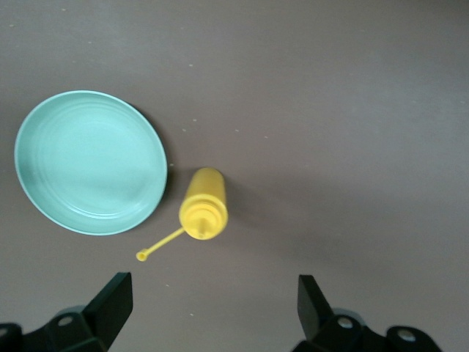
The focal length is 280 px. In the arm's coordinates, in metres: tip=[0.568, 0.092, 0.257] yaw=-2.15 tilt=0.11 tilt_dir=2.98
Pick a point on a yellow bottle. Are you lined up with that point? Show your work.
Yellow bottle: pixel (202, 210)
Going straight down, the gripper lands at: (218, 213)
Offset right in the picture ≈ -0.016 m
Offset up in the picture ≈ 0.004 m
Picture right, in the arm's axes = (cos(yaw), sin(yaw)) = (cos(-2.15), sin(-2.15)) = (-0.547, -0.837)
Picture up, in the arm's axes = (-sin(yaw), cos(yaw)) = (0.837, -0.547)
Move = offset right × picture right + offset up × picture up = -0.016 × (-0.547, -0.837) + 0.004 × (0.837, -0.547) = (0.012, 0.011) m
New position = tip + move = (0.568, 0.092) + (0.012, 0.011) = (0.580, 0.103) m
Distance to move = √(0.012² + 0.011²) = 0.016 m
Lined up (within 0.02 m)? 0.016 < 0.02, so yes
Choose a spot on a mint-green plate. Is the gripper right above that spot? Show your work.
Mint-green plate: pixel (90, 159)
Going straight down, the gripper lands at: (218, 213)
Offset right in the picture ≈ -0.180 m
Offset up in the picture ≈ 0.036 m
Picture right, in the arm's axes = (cos(yaw), sin(yaw)) = (cos(-2.15), sin(-2.15)) = (-0.547, -0.837)
Picture up, in the arm's axes = (-sin(yaw), cos(yaw)) = (0.837, -0.547)
Move = offset right × picture right + offset up × picture up = -0.180 × (-0.547, -0.837) + 0.036 × (0.837, -0.547) = (0.129, 0.131) m
New position = tip + move = (0.568, 0.092) + (0.129, 0.131) = (0.697, 0.223) m
Distance to move = √(0.129² + 0.131²) = 0.184 m
Lined up (within 0.02 m)? 0.184 ≥ 0.02, so no
